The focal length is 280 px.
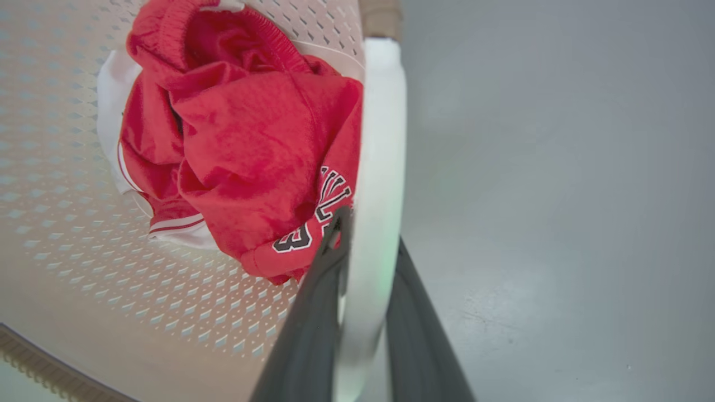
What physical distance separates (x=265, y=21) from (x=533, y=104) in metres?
0.223

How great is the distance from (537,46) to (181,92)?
272mm

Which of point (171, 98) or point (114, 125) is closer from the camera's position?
point (171, 98)

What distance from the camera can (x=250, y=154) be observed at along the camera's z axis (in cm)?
18.6

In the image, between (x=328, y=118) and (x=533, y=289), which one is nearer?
(x=328, y=118)

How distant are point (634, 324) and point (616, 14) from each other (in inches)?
10.22

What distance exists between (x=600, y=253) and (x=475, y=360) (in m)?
0.153

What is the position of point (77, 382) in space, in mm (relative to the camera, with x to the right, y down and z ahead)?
(-152, 101, 140)

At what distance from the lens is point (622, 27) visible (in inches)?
7.90

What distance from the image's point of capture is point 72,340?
0.162 metres

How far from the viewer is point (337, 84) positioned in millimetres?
187

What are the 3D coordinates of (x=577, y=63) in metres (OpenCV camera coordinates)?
(0.176, -0.106, 0.213)

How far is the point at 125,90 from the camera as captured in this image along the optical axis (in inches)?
9.73

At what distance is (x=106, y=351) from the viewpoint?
16.3cm

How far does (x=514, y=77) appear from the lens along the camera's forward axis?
0.226 metres

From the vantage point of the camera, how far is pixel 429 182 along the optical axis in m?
0.257

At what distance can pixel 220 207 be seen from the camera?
190mm

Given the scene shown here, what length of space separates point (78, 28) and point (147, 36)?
0.115m

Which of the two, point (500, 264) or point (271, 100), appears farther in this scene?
point (500, 264)

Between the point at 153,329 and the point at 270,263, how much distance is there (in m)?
0.094

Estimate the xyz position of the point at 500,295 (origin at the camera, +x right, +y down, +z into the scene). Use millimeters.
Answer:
(137, 93, 257)
